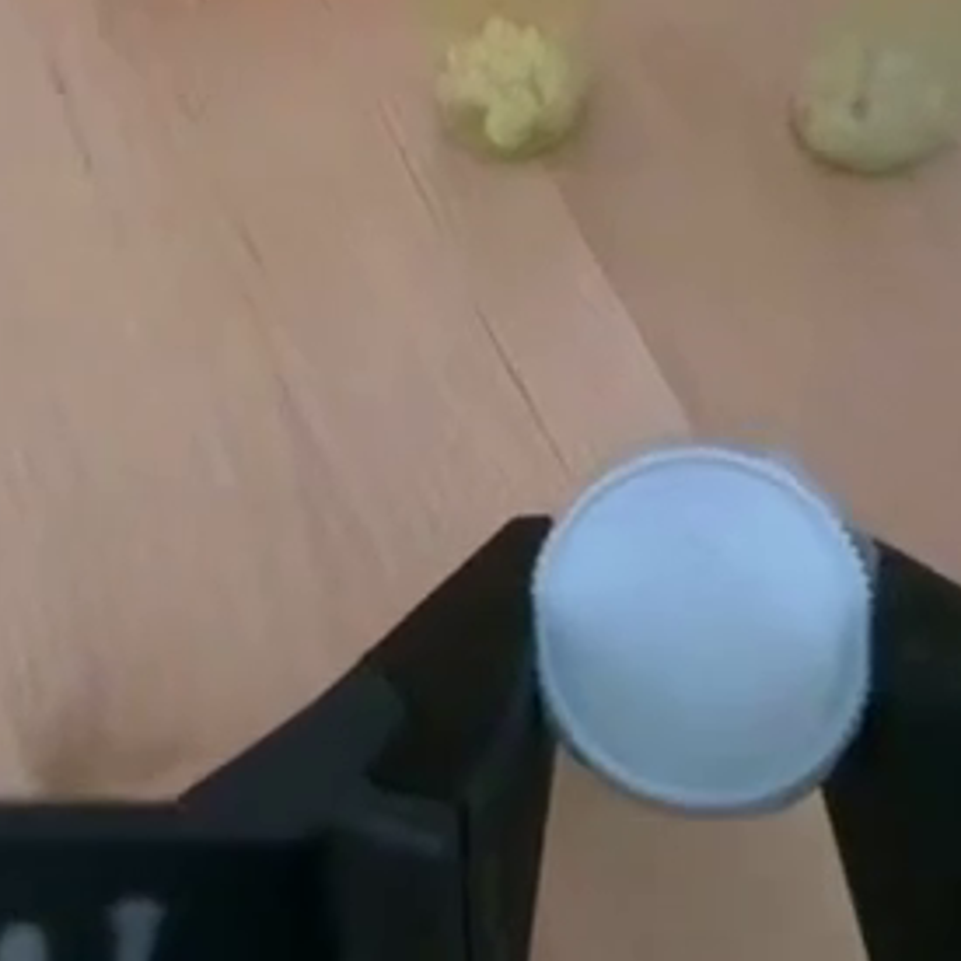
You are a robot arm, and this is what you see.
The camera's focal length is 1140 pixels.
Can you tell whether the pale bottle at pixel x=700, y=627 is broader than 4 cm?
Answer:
no
